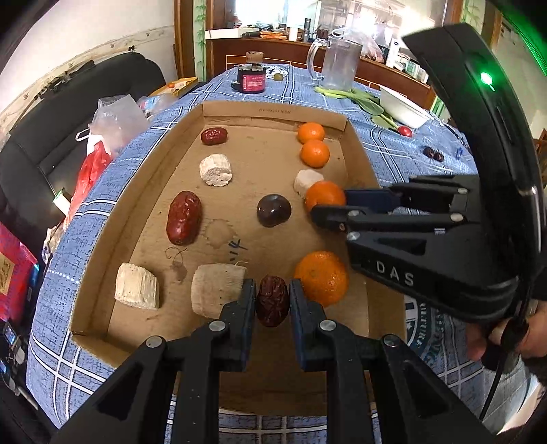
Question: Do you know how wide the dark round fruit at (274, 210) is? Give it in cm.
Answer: 2.8

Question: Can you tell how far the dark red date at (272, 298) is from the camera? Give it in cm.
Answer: 11.2

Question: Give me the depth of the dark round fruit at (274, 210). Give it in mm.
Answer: 160

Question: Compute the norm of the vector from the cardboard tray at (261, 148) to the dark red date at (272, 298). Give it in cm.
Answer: 18.4

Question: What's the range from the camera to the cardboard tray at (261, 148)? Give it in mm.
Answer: 236

